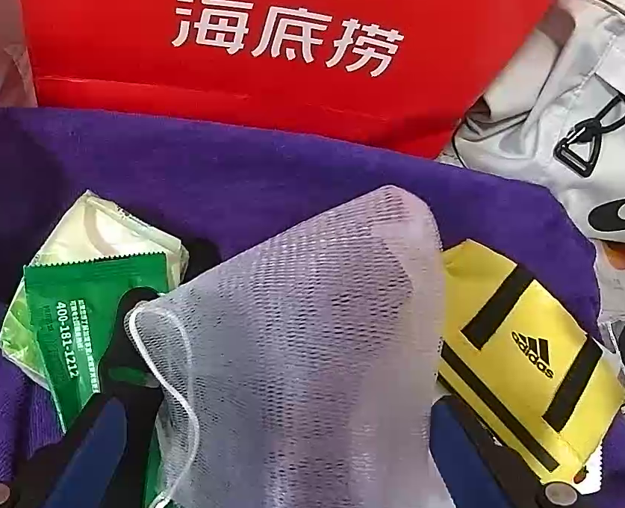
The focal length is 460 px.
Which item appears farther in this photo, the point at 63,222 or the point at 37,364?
the point at 63,222

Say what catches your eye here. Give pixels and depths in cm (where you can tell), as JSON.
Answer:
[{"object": "purple towel", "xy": [255, 186], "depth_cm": 22.7}, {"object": "white mesh pouch", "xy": [308, 380]}]

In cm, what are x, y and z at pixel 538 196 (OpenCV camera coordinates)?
(14.8, -3.9, 27.3)

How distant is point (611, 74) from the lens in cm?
22.3

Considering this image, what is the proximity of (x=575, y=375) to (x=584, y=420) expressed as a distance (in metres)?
0.02

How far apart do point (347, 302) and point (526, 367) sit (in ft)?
0.34

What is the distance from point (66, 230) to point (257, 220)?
0.314 ft

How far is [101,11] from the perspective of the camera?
0.492 ft

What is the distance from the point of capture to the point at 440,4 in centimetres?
16.8

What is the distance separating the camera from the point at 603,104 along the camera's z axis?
0.24 metres

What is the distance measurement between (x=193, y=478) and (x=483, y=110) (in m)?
0.26

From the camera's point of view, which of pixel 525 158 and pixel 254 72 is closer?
pixel 254 72

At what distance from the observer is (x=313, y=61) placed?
0.622 ft

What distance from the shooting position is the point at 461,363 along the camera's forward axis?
16.3cm

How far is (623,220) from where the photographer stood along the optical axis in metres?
0.30

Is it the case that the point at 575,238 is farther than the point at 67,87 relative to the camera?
Yes

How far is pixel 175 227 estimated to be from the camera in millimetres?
210

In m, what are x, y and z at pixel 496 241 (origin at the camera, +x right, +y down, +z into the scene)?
(0.113, -0.008, 0.268)
